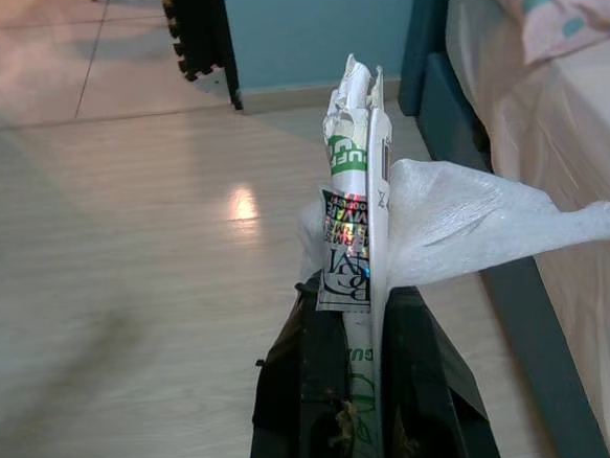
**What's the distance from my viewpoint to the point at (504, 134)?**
Somewhere near 0.60m.

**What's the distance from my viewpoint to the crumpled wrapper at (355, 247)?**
Somewhere near 0.07m.

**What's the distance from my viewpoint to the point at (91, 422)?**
Somewhere near 0.77m.

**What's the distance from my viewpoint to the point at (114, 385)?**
Somewhere near 0.78m.

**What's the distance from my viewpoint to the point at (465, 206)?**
Somewhere near 0.09m.

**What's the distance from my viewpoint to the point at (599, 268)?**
Somewhere near 0.45m.

